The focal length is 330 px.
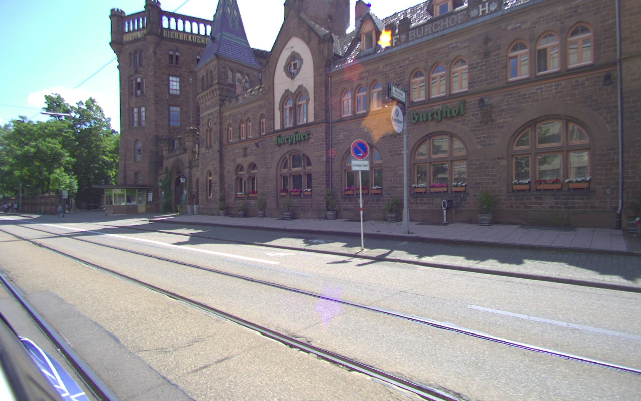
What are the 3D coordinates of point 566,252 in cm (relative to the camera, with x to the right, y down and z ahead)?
(619, 126, 823)

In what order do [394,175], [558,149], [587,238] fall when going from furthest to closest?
1. [394,175]
2. [558,149]
3. [587,238]

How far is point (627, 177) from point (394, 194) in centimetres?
809

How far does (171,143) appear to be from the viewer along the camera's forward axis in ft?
114

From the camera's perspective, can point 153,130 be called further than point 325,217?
Yes

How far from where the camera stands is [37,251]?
10.2 meters

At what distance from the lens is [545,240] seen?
908 centimetres

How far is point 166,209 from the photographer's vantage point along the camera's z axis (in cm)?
3386

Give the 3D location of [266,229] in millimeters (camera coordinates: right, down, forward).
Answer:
(-2298, 1391, 15743)

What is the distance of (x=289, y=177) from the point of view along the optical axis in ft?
66.7

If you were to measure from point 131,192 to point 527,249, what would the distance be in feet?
123

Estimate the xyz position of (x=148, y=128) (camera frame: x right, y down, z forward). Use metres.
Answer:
(-19.06, -7.89, 37.99)

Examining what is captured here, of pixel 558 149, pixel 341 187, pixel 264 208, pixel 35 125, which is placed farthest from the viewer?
pixel 35 125

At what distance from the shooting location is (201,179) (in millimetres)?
27250

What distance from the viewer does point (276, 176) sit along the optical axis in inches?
820

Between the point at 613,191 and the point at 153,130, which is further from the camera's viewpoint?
the point at 153,130

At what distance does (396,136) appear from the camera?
15.8 metres

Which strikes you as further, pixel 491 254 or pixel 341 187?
pixel 341 187

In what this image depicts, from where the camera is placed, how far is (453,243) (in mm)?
10034

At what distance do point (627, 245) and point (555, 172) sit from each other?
454 centimetres

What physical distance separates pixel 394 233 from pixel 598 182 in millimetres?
6830

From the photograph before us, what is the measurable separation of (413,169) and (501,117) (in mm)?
4061

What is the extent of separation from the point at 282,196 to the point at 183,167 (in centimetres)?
1495
